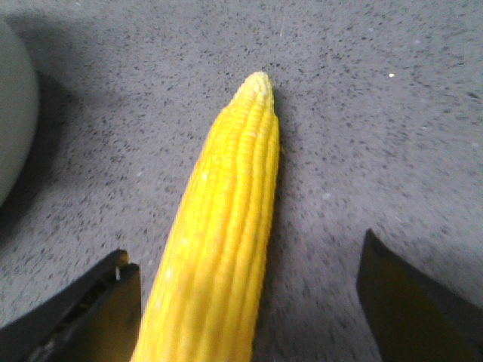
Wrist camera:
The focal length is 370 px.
[request] In 3D, how far are the fingertips from the corn at 201,308?
a: 9.8 cm b: 5.0 cm c: 2.6 cm d: 19.3 cm
[reply] b
